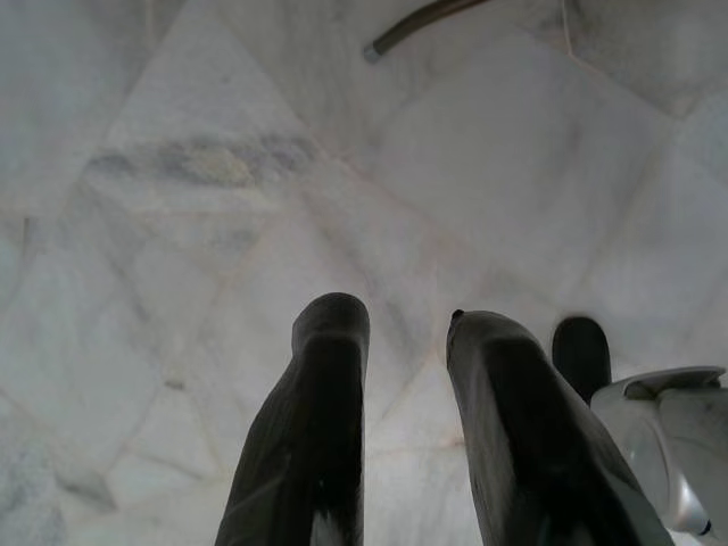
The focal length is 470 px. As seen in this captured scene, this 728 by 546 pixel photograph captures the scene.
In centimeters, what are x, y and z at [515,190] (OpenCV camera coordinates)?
(20.6, -11.3, 64.4)

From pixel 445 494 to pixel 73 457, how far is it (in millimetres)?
628

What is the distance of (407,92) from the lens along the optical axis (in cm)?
66.9

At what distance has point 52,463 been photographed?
79.5 cm

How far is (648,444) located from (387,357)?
41.9 centimetres

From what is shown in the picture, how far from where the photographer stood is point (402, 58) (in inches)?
26.27

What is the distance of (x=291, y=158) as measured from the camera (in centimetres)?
71.1

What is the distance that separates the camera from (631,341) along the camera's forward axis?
63.4cm

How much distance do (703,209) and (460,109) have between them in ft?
1.15

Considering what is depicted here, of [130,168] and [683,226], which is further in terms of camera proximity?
[130,168]

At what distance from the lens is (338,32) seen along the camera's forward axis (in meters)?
0.69

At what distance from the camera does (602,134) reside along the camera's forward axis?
2.059ft

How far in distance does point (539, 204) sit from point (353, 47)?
359mm

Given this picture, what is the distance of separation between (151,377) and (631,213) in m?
0.77

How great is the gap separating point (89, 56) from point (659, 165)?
3.142 ft

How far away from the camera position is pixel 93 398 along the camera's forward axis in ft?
2.56

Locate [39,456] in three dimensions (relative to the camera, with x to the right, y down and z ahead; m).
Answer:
(-0.572, 0.322, 0.800)

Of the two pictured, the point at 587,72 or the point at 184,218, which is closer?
the point at 587,72

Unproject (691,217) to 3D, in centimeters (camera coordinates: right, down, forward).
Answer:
(42.9, -7.2, 61.1)

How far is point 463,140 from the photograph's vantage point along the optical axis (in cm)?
65.3

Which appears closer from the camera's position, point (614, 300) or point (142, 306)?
point (614, 300)
